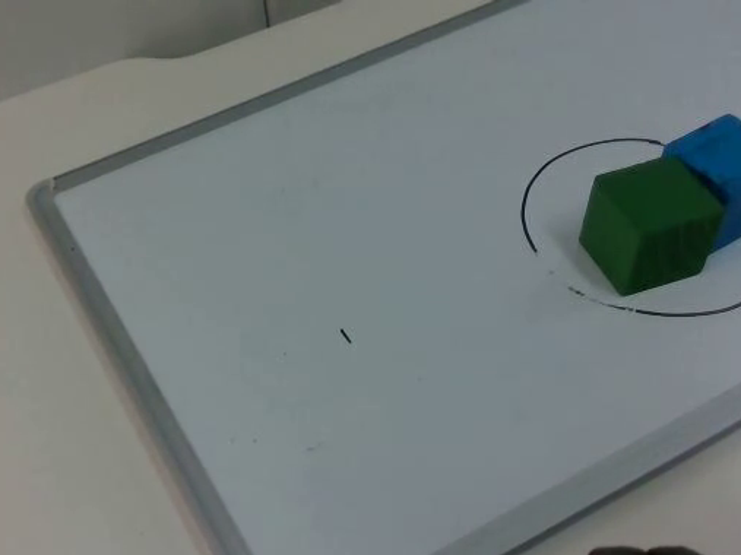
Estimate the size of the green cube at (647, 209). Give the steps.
Actual span ≈ 6.6 cm
Edge pixels: (635, 166), (668, 282)
Apparent span = √((668 - 635)² + (282 - 166)²) = 121 px
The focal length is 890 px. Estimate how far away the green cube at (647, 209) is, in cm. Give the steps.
Distance from the camera = focal length · actual span / apparent span = 890 · 6.6 / 121 = 48.5 cm
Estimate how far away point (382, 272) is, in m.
0.541
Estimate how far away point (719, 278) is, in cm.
50.9
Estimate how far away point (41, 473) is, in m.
0.475
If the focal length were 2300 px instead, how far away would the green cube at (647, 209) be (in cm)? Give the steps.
Distance from the camera = focal length · actual span / apparent span = 2300 · 6.6 / 121 = 125.5 cm
